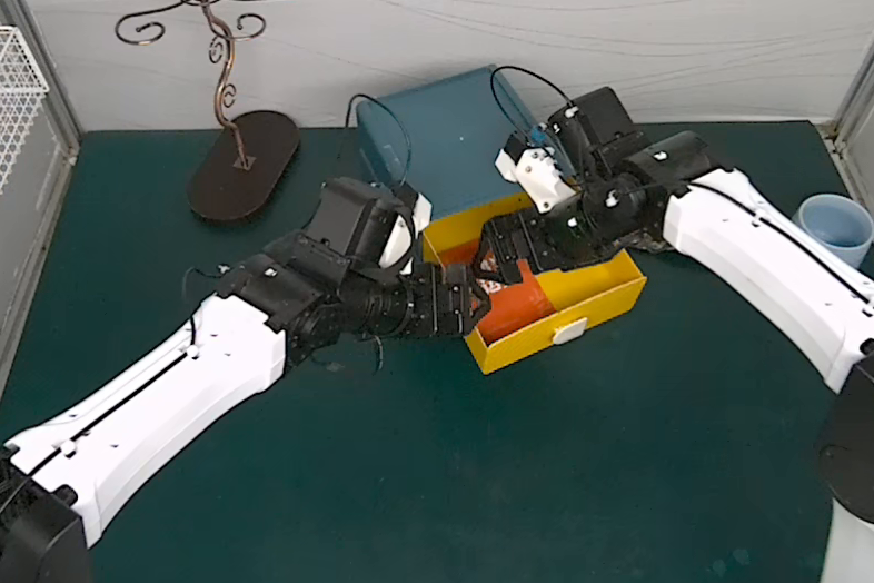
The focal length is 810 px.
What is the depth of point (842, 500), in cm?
54.3
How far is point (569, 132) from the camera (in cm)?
72.3
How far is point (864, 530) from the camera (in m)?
0.549
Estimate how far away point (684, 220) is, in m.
0.611
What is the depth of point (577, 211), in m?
0.743
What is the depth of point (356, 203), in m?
0.634
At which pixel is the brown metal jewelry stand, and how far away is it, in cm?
(248, 155), 117.0 cm
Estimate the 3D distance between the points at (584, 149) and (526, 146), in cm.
11.0
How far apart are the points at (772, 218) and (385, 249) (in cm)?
29.5
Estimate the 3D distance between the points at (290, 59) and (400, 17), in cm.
17.4
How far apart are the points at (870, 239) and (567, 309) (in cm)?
46.8
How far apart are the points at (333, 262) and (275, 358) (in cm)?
9.8
